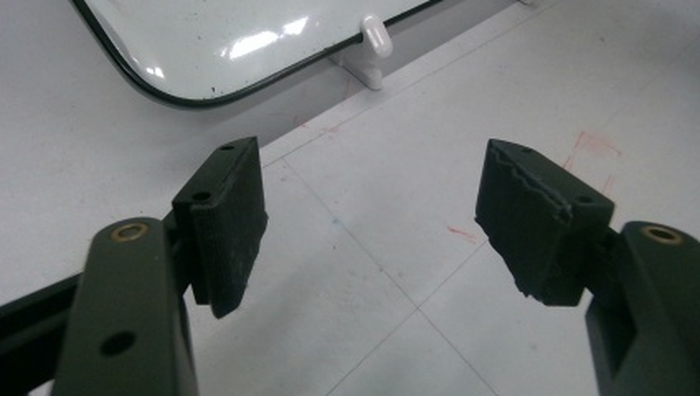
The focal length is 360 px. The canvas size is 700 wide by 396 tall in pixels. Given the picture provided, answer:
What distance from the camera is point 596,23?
28.1 cm

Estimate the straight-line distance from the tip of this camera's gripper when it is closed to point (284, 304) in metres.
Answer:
0.062

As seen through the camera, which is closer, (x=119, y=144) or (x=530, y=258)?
(x=530, y=258)

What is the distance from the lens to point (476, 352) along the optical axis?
0.137 meters

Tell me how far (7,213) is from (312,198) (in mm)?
123

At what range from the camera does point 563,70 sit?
0.243 meters

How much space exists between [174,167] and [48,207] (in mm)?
50

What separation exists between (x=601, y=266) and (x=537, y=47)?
23.0 cm

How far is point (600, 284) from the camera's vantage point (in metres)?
0.076

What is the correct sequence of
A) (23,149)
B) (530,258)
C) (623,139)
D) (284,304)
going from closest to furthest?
(530,258) → (284,304) → (23,149) → (623,139)

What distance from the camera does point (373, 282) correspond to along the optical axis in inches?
5.78

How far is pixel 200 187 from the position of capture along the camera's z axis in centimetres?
8.2

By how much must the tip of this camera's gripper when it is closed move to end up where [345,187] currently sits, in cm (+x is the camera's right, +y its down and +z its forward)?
(-0.7, -0.1, 6.2)

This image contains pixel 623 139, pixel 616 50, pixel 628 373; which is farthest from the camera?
pixel 616 50

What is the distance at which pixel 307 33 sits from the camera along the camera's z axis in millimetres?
169

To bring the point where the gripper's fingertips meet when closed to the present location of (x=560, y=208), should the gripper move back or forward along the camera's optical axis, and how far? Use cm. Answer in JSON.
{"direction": "back", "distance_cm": 3.0}

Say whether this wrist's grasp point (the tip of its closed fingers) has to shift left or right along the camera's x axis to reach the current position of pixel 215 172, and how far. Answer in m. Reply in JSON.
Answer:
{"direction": "left", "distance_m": 0.038}

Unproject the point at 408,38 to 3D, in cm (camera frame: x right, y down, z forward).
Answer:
(3.9, -10.7, 23.8)

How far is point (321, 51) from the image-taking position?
17.4 cm

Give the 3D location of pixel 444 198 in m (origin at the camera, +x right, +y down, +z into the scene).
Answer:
(0.046, 0.000, 0.174)

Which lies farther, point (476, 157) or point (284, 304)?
point (476, 157)

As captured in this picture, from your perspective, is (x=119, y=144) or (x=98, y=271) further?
(x=119, y=144)

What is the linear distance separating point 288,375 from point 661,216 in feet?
0.658

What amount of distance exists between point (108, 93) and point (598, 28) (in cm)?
34.1

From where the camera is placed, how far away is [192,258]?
79 millimetres

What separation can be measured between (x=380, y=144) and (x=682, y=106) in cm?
21.6

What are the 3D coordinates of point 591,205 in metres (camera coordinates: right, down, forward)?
(0.051, 0.001, 0.075)
